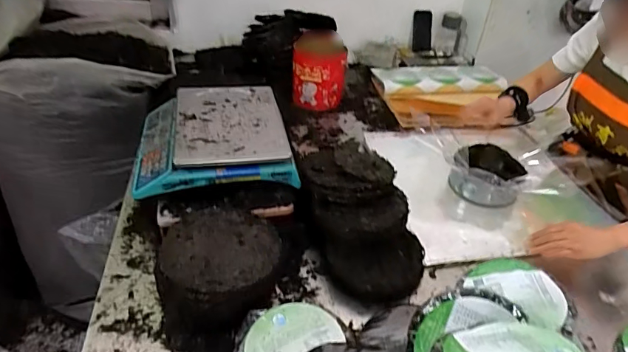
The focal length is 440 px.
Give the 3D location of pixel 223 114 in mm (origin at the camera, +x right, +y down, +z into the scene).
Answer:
(-210, -146, 1044)

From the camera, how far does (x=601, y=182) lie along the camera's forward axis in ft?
3.682

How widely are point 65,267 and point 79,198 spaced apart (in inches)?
11.21

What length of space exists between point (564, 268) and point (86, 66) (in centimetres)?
137.8

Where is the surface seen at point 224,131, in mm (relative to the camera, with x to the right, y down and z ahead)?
(-198, -99, 994)

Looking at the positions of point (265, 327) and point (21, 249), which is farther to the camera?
point (21, 249)

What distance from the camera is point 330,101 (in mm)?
1459

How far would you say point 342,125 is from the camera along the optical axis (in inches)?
55.58

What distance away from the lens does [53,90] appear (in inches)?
48.94

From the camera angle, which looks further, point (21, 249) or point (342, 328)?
point (21, 249)

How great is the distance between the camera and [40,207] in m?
1.461

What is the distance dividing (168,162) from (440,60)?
1.286 metres

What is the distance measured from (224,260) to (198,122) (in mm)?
393

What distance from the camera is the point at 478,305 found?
590 mm

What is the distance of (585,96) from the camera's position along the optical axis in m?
1.132

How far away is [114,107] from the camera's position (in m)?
1.288

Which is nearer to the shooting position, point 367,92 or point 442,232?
point 442,232

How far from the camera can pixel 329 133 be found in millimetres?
1355

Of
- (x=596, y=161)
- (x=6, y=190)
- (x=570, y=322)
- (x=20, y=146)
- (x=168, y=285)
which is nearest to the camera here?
(x=570, y=322)

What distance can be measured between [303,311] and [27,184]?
1.131 meters

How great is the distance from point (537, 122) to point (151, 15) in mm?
1620

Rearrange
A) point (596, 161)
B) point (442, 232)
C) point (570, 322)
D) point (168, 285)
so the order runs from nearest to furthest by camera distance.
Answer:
point (570, 322), point (168, 285), point (442, 232), point (596, 161)

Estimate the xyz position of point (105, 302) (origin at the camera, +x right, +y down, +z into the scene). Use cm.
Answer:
(-36.2, 22.1, 80.1)
